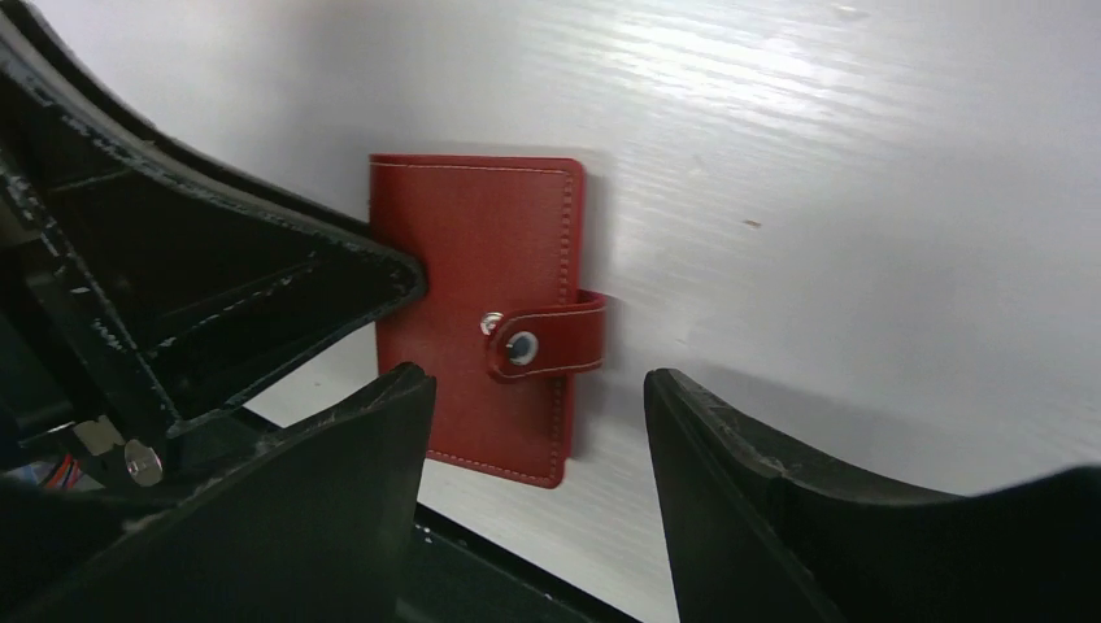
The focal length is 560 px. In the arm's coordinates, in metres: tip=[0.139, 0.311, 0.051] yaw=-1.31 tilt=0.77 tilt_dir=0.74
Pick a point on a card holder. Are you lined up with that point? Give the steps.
Card holder: at (503, 331)
Going straight down, the gripper lands at: (571, 353)
Gap right in the image: about -0.017 m
Gap up in the image: about 0.008 m
Image right, in the arm's axes = (cos(yaw), sin(yaw)) = (cos(-1.31), sin(-1.31)) = (0.258, -0.966)
Image up, in the arm's axes = (-sin(yaw), cos(yaw)) = (0.966, 0.258)
Move = gap right * image right + gap up * image up = -0.017 * (0.258, -0.966) + 0.008 * (0.966, 0.258) = (0.003, 0.018) m
Target = tip + move = (0.139, 0.311) + (0.003, 0.018) = (0.142, 0.329) m
Distance to move = sqrt(0.003^2 + 0.018^2) = 0.018 m
Lined up (within 0.02 m)? 0.018 < 0.02, so yes
